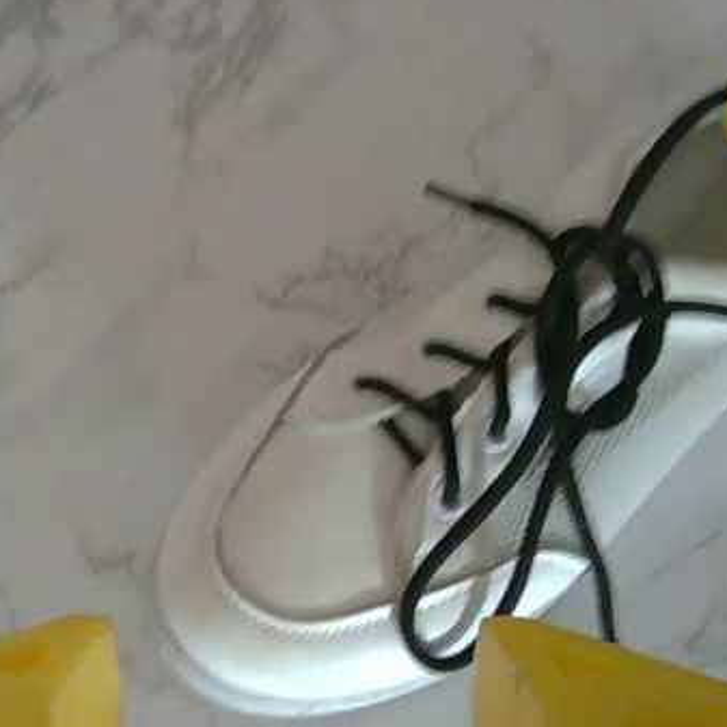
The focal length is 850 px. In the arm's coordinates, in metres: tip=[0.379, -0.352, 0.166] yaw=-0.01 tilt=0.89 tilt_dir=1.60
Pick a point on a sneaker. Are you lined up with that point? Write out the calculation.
Sneaker: at (292, 585)
Spot straight below the gripper: (321, 697)
Offset right in the picture ≈ -0.006 m
Offset up in the picture ≈ 0.024 m
Picture right, in the arm's axes = (cos(yaw), sin(yaw)) = (cos(-0.01), sin(-0.01)) = (1.000, -0.010)
Picture up, in the arm's axes = (-sin(yaw), cos(yaw)) = (0.010, 1.000)
Move = offset right × picture right + offset up × picture up = -0.006 × (1.000, -0.010) + 0.024 × (0.010, 1.000) = (-0.006, 0.024) m
Goal = tip + move = (0.379, -0.352) + (-0.006, 0.024) = (0.373, -0.328) m
Length of the move = √((-0.006)² + 0.024²) = 0.025 m
Lined up (within 0.02 m)? 0.025 ≥ 0.02, so no
